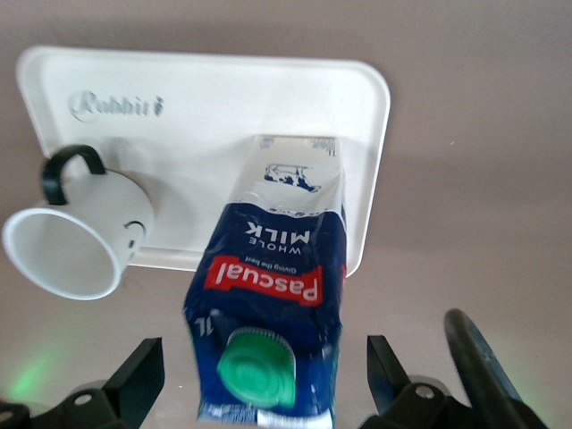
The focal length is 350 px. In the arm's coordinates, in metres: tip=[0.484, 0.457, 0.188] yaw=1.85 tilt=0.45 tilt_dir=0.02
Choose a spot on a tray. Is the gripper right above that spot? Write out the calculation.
Tray: pixel (172, 121)
Where the gripper would land: (265, 341)
Offset right in the image ≈ -0.113 m
Offset up in the image ≈ 0.048 m
Image right, in the arm's axes = (cos(yaw), sin(yaw)) = (cos(1.85), sin(1.85)) = (-0.276, 0.961)
Image up, in the arm's axes = (-sin(yaw), cos(yaw)) = (-0.961, -0.276)
Move = offset right × image right + offset up × image up = -0.113 × (-0.276, 0.961) + 0.048 × (-0.961, -0.276) = (-0.015, -0.122) m
Goal = tip + move = (0.484, 0.457) + (-0.015, -0.122) = (0.469, 0.335) m
Length of the move = √((-0.015)² + (-0.122)²) = 0.123 m
Lined up (within 0.02 m)? 0.123 ≥ 0.02, so no
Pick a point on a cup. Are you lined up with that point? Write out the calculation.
Cup: pixel (74, 241)
Where the gripper would land: (265, 341)
Offset right in the image ≈ -0.208 m
Offset up in the image ≈ -0.054 m, ignoring height (the point only appears above the landing spot because of the viewpoint)
Image right, in the arm's axes = (cos(yaw), sin(yaw)) = (cos(1.85), sin(1.85)) = (-0.276, 0.961)
Image up, in the arm's axes = (-sin(yaw), cos(yaw)) = (-0.961, -0.276)
Move = offset right × image right + offset up × image up = -0.208 × (-0.276, 0.961) + (-0.054) × (-0.961, -0.276) = (0.109, -0.185) m
Goal = tip + move = (0.484, 0.457) + (0.109, -0.185) = (0.593, 0.272) m
Length of the move = √(0.109² + (-0.185)²) = 0.215 m
Lined up (within 0.02 m)? 0.215 ≥ 0.02, so no
